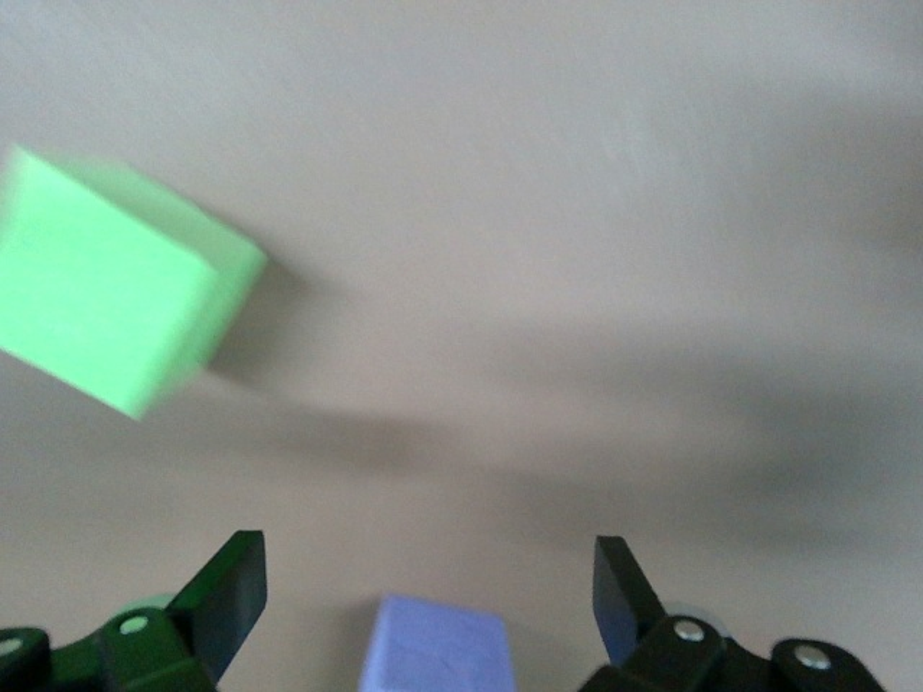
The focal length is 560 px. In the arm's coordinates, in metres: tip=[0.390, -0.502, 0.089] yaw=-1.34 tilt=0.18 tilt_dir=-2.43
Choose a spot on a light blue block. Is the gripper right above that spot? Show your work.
Light blue block: pixel (430, 648)
Spot straight below the gripper: (426, 436)
Offset right in the picture ≈ -0.001 m
Offset up in the picture ≈ -0.089 m
Picture right, in the arm's axes = (cos(yaw), sin(yaw)) = (cos(-1.34), sin(-1.34)) = (0.229, -0.973)
Picture up, in the arm's axes = (-sin(yaw), cos(yaw)) = (0.973, 0.229)
Move = offset right * picture right + offset up * picture up = -0.001 * (0.229, -0.973) + (-0.089) * (0.973, 0.229) = (-0.087, -0.019) m
Target = tip + move = (0.390, -0.502) + (-0.087, -0.019) = (0.303, -0.521) m
Distance to move = sqrt((-0.087)^2 + (-0.019)^2) = 0.089 m
Lined up (within 0.02 m)? 0.089 >= 0.02, so no
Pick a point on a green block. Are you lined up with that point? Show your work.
Green block: pixel (126, 284)
Spot straight below the gripper: (426, 436)
Offset right in the picture ≈ -0.091 m
Offset up in the picture ≈ 0.081 m
Picture right, in the arm's axes = (cos(yaw), sin(yaw)) = (cos(-1.34), sin(-1.34)) = (0.229, -0.973)
Picture up, in the arm's axes = (-sin(yaw), cos(yaw)) = (0.973, 0.229)
Move = offset right * picture right + offset up * picture up = -0.091 * (0.229, -0.973) + 0.081 * (0.973, 0.229) = (0.058, 0.107) m
Target = tip + move = (0.390, -0.502) + (0.058, 0.107) = (0.448, -0.395) m
Distance to move = sqrt(0.058^2 + 0.107^2) = 0.122 m
Lined up (within 0.02 m)? 0.122 >= 0.02, so no
